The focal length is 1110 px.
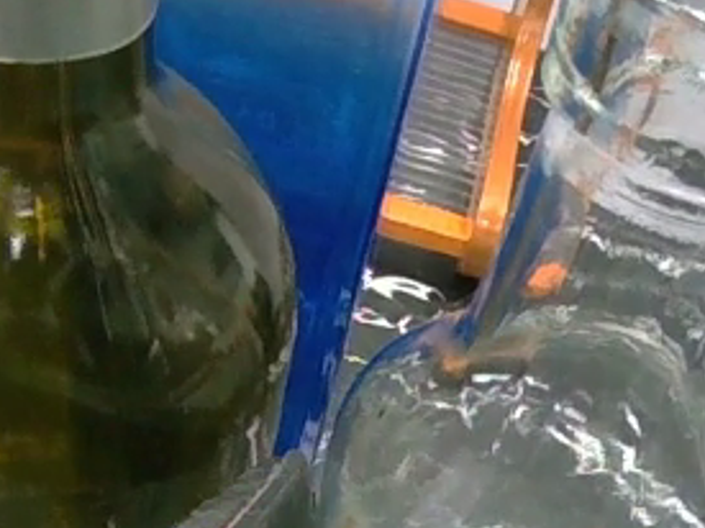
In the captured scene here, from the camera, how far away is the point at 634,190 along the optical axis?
0.362 feet

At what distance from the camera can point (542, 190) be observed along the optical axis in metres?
0.12

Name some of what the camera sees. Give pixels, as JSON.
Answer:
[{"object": "clear bottle", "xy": [557, 511]}]

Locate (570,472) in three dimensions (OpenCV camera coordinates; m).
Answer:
(0.025, 0.024, 0.122)

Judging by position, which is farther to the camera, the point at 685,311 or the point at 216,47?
the point at 216,47

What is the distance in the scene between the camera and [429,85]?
53.8cm

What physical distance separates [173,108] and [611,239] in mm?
58

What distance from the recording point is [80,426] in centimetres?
13.7

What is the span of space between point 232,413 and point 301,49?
0.223ft

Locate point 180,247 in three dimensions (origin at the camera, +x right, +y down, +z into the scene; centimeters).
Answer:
(-2.0, -0.2, 14.1)

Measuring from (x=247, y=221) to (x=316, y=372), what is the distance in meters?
0.09

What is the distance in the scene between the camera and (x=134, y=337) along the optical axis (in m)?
0.14

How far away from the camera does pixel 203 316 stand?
145 millimetres

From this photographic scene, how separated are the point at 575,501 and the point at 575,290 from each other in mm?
24

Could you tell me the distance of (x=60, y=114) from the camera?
0.13m

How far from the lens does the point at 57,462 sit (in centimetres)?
13.8

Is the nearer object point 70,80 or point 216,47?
point 70,80
